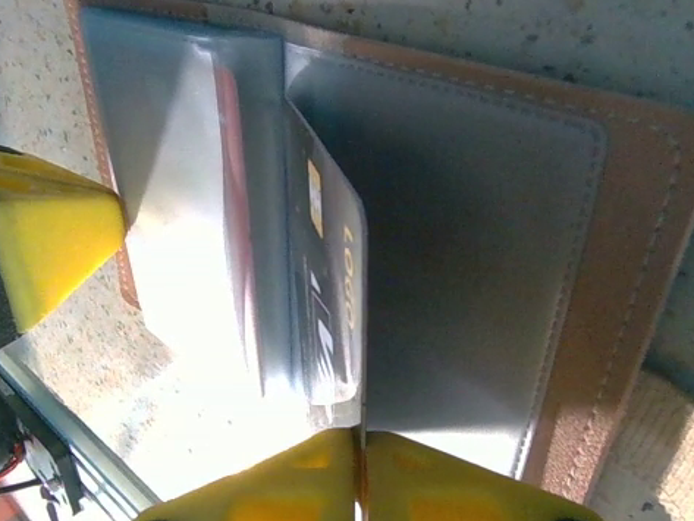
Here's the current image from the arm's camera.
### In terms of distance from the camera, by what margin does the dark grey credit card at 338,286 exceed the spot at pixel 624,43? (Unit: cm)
The dark grey credit card at 338,286 is 2.5 cm farther back.

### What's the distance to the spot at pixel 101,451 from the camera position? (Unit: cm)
Its depth is about 33.8 cm.

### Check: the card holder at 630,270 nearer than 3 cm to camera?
no

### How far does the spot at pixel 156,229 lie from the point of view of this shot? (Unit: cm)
Depth: 15.4 cm.

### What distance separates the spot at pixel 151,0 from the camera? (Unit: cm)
Somewhere near 13.6 cm.

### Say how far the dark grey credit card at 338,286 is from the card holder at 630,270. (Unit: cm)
I get 4.6 cm.

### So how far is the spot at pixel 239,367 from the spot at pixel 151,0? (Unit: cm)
Best guess: 9.5 cm.

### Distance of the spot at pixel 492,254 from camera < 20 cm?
yes

